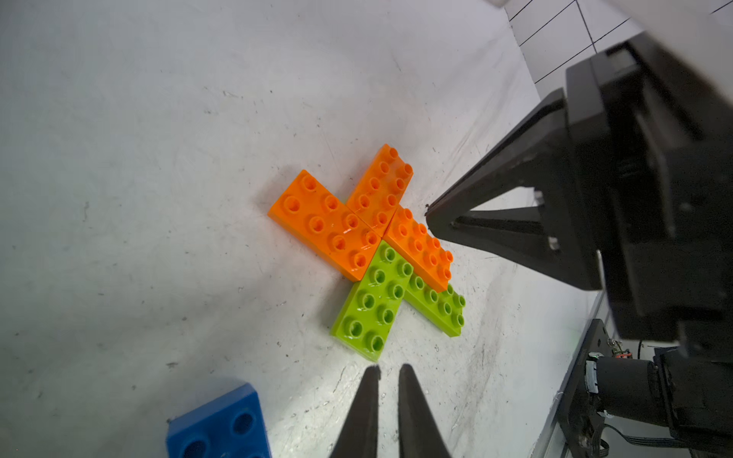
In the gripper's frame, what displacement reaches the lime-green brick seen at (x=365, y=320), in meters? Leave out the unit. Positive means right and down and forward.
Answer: -0.006, 0.022, 0.047
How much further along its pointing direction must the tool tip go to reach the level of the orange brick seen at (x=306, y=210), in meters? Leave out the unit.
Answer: 0.068
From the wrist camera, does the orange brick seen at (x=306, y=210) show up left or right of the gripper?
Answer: left
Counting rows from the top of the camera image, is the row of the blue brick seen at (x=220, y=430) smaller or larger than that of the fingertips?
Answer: Larger
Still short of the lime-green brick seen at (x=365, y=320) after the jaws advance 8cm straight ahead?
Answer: Nope
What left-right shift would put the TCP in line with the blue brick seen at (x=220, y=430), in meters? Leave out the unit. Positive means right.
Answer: -0.061
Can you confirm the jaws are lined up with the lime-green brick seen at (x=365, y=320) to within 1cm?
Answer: Nope
